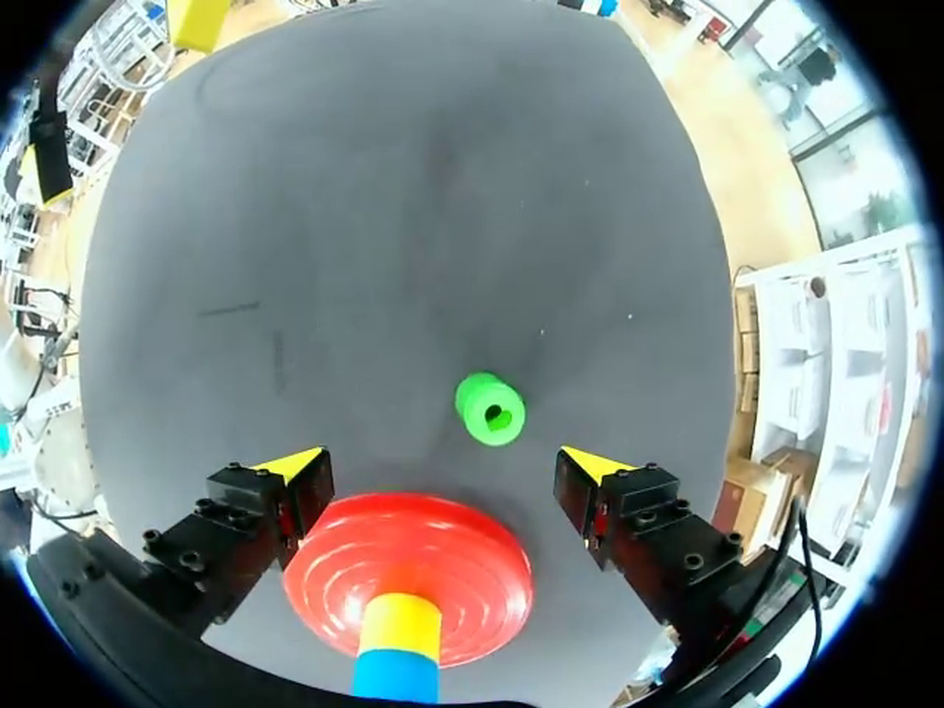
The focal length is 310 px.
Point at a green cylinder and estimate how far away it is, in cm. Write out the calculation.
Position in the image: (490, 406)
Opposite edges: (467, 430), (511, 386)
Size in the image = √((511 − 467)² + (430 − 386)²) = 62 px
Actual size ≈ 2.4 cm
Distance from the camera = focal length × actual size / size in the image = 310 × 2.4 / 62 = 12.0 cm
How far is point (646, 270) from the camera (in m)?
0.169
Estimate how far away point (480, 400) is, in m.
0.117
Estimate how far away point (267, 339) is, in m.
0.164
